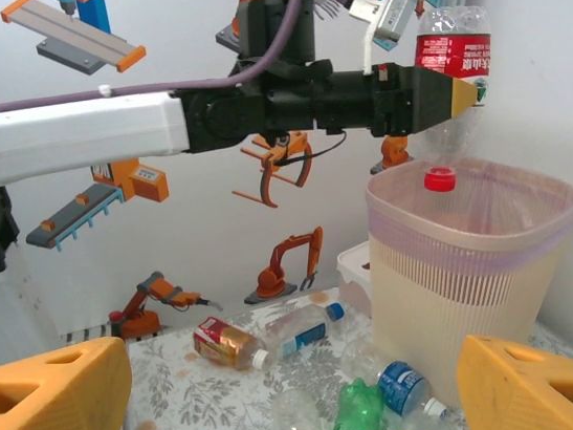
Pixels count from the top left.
camera to the small white box at 359,271 distance pls
(in m)
0.789 metres.
Please report the distance between the lens and pixel 501,285. (in m)
0.471 metres.
Please tell me the depth of pixel 8,265 as seen from the camera. (in m)
0.368 metres.
How far would I have to move to get from the small white box at 359,271 to pixel 496,352 in a straight line in m?
0.720 metres.
As seen in the photo, which lies farther from the camera: pixel 320,179 or pixel 405,271?
Pixel 320,179.
What's the range from the camera to pixel 303,371 in m?
0.680 metres.
is the camera less than 0.2 metres away from pixel 496,352
Write 1 for yes and 0 for no.
1
Roughly how far is pixel 405,271 from pixel 10,292 in the actual scene in m?
0.443 metres.
